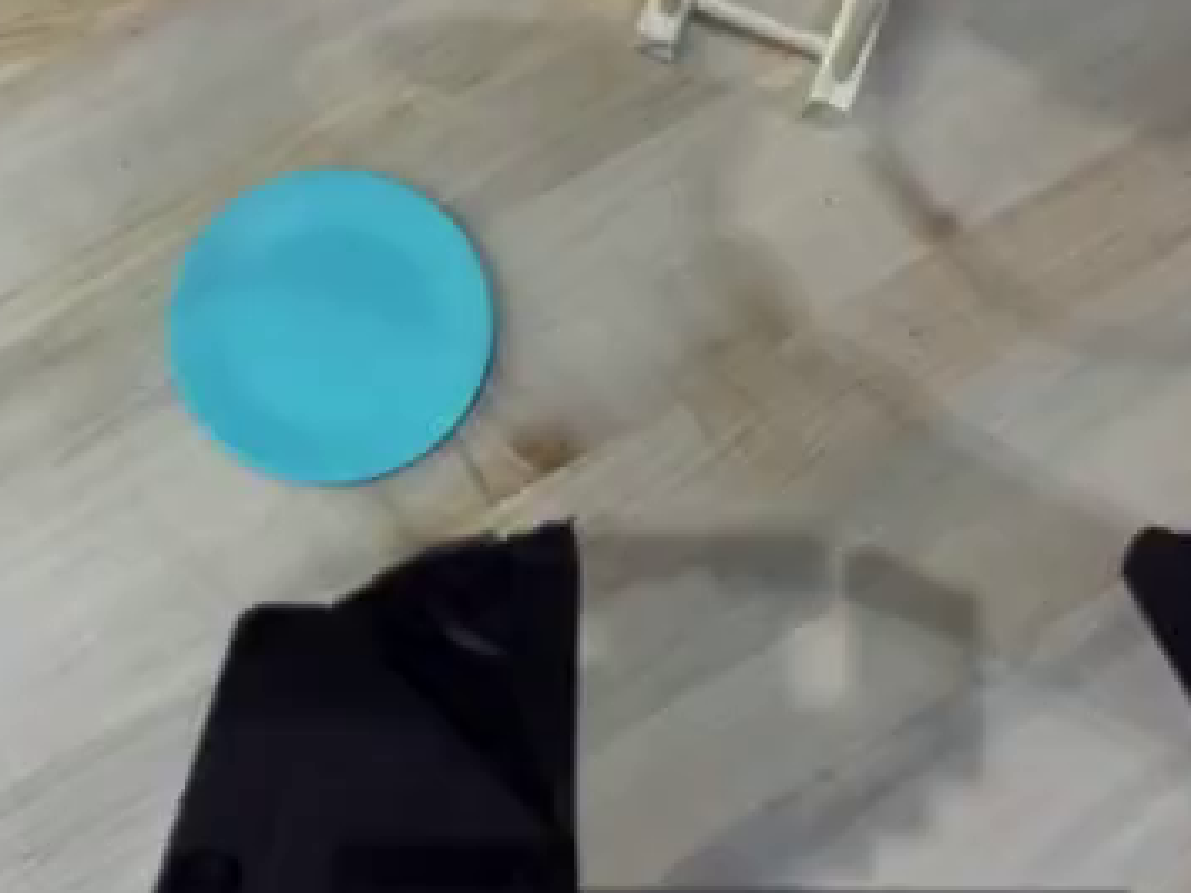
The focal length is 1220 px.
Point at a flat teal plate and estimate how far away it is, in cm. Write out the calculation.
Position in the image: (333, 327)
Edges: (169, 327), (498, 327)
Size in the image = 498 - 169 = 329 px
True size ≈ 11.7 cm
Distance from the camera = focal length × true size / size in the image = 1220 × 11.7 / 329 = 43.4 cm
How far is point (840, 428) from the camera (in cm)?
44.2
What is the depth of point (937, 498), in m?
0.44
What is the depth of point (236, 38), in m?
0.46
